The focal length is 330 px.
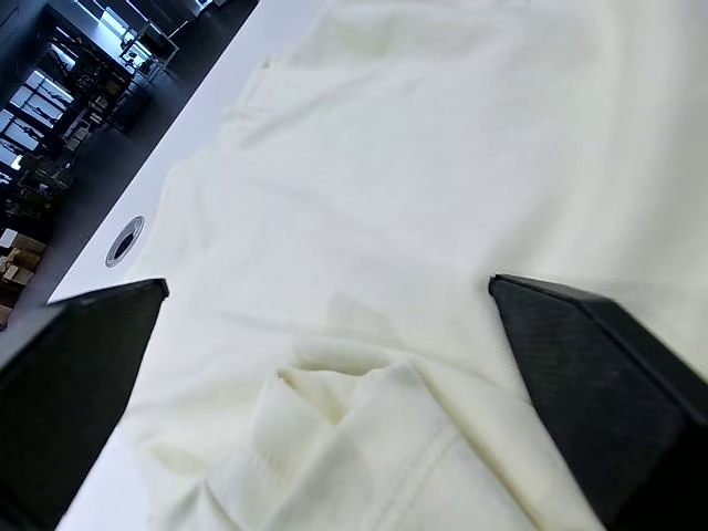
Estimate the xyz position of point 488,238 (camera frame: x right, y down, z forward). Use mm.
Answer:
(45, -13, 110)

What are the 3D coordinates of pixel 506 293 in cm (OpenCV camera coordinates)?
(3.9, 0.4, 8.4)

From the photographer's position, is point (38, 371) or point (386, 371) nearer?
point (38, 371)

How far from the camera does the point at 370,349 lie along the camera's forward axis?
114 mm

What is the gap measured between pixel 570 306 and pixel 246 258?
0.580 ft

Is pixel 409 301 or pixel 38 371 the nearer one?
pixel 38 371

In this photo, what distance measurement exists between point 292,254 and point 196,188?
17.7cm

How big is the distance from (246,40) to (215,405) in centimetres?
44.8

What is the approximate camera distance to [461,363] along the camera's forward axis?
0.096 metres

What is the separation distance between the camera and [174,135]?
0.419 meters

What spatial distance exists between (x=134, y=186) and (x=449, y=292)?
0.458 metres

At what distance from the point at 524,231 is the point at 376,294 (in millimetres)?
54

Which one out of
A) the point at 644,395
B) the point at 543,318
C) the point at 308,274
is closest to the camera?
the point at 644,395

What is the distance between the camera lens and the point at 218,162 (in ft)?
0.975

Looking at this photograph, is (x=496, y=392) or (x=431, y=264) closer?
(x=496, y=392)

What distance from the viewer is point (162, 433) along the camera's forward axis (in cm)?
17.7

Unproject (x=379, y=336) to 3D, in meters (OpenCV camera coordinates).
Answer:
(0.010, 0.020, 0.116)

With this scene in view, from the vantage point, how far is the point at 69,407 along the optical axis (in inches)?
2.36

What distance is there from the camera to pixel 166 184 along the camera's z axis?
0.351 meters

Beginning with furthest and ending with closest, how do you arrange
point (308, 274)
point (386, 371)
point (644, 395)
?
point (308, 274) > point (386, 371) > point (644, 395)

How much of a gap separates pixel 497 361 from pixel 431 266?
1.59 inches

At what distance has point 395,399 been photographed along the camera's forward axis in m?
0.094

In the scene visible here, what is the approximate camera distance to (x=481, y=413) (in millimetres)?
85
